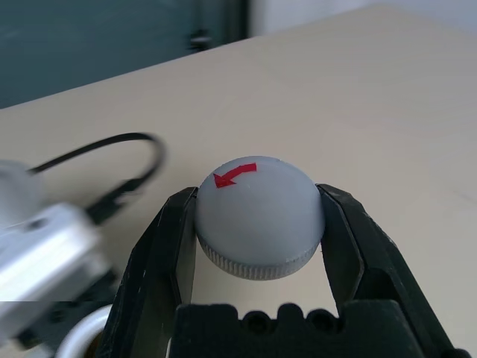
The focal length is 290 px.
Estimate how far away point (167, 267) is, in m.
0.08
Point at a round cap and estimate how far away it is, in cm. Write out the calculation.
Position in the image: (261, 219)
Endpoints: (195, 217), (323, 217)
Size in the image = 323 - 195 = 128 px
Real size ≈ 4.9 cm
Depth = focal length · real size / size in the image = 290 · 4.9 / 128 = 11.1 cm
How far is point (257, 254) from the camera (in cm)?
10.0
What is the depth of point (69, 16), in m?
0.83
